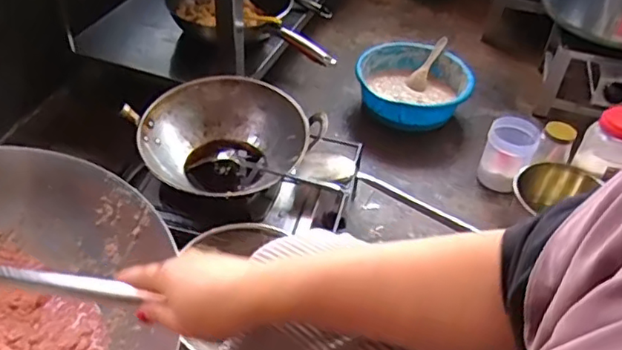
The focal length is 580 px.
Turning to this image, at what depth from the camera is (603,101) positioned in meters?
1.281

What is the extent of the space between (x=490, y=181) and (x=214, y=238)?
61.3 centimetres

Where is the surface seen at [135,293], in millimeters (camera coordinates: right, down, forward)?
(-152, 102, 499)

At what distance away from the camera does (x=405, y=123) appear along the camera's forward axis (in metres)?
1.347

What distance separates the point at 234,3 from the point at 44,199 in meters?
0.518

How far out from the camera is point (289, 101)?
3.505 ft

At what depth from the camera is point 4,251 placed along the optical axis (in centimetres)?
81.9

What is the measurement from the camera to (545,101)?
1503 mm

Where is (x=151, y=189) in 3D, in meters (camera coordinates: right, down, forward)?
(-0.279, 0.025, 1.008)

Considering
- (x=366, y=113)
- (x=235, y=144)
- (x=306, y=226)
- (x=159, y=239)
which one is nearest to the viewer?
(x=159, y=239)

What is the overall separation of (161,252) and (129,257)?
0.209 feet

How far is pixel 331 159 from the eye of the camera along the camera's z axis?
3.596 ft

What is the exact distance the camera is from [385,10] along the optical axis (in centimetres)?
174.5

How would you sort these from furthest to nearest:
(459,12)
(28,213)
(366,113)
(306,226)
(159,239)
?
(459,12) > (366,113) > (306,226) > (28,213) > (159,239)

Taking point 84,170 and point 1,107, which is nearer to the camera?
point 84,170

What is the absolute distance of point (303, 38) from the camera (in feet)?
4.030

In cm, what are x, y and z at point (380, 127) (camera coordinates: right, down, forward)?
(16.7, -11.5, 138.8)

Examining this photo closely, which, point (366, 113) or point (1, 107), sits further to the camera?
point (366, 113)

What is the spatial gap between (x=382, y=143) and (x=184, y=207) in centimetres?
55.7

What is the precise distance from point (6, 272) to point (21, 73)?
818 millimetres

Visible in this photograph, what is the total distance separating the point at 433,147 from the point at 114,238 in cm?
79.8

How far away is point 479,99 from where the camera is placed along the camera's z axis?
1.420 meters

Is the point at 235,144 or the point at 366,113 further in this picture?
the point at 366,113
